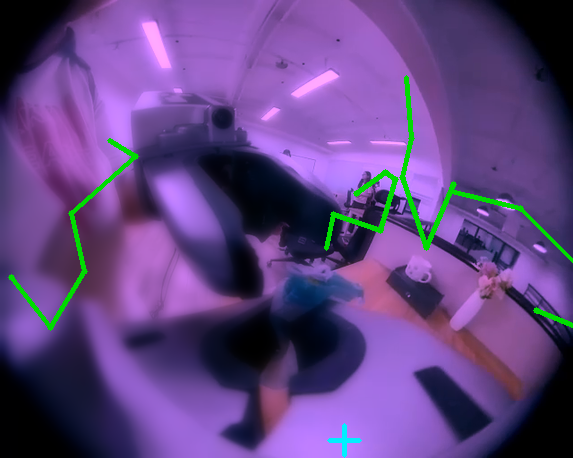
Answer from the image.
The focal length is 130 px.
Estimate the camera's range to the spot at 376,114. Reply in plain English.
The z-distance from the camera to the spot at 376,114 is 9.2 feet.
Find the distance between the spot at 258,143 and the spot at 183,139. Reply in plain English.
The distance separating the spot at 258,143 and the spot at 183,139 is roughly 19.0 feet.
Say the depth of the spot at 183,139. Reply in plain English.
Looking through the camera, the spot at 183,139 is about 0.3 feet away.
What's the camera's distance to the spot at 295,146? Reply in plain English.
In this image, the depth of the spot at 295,146 is roughly 16.8 feet.
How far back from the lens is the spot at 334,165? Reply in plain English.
The spot at 334,165 appears at a camera distance of 17.8 feet.
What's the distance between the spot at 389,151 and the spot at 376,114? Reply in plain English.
The straight-line distance between the spot at 389,151 and the spot at 376,114 is 5.4 feet.
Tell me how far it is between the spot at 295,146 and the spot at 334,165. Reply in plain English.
The spot at 295,146 and the spot at 334,165 sit about 6.2 feet from each other.
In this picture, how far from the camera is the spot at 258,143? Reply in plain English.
Looking through the camera, the spot at 258,143 is about 15.8 feet away.
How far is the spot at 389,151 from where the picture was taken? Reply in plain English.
In this image, the depth of the spot at 389,151 is roughly 12.6 feet.
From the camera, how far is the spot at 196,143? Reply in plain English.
Relative to the camera, the spot at 196,143 sits at a depth of 0.3 feet.
